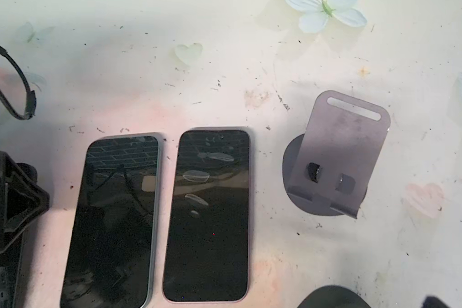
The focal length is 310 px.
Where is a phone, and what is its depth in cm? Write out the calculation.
Location: (208, 228)
Edge pixels: (170, 214), (249, 216)
Size in pixels = √((249 - 170)² + (216 - 214)²) = 79 px
True size ≈ 7.1 cm
Distance from the camera = focal length · true size / size in pixels = 310 · 7.1 / 79 = 27.9 cm
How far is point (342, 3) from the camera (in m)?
0.41
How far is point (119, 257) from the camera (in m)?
0.26
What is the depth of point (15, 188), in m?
0.23
